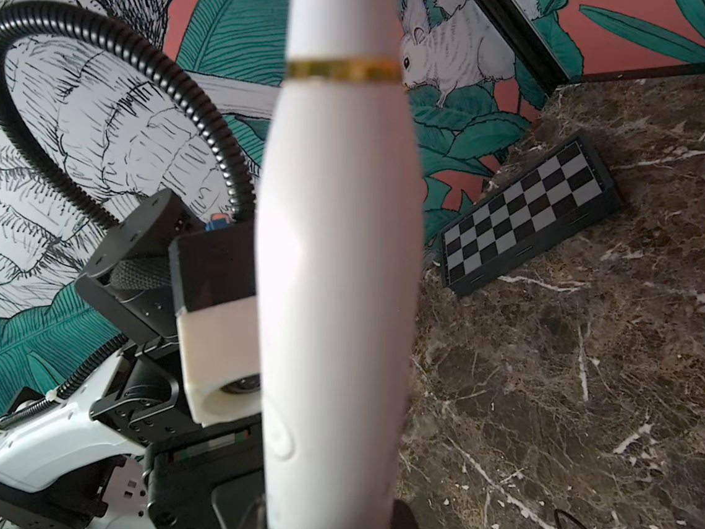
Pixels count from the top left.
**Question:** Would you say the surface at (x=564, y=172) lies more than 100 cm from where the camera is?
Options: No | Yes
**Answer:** No

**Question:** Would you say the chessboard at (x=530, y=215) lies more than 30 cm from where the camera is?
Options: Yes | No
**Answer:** Yes

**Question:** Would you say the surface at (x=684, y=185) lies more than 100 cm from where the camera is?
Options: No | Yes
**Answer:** No

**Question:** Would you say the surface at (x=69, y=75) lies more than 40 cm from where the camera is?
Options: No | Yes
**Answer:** Yes

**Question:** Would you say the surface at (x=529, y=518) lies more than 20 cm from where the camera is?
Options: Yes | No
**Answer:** Yes

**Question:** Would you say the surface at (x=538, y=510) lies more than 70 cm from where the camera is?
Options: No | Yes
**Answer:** No

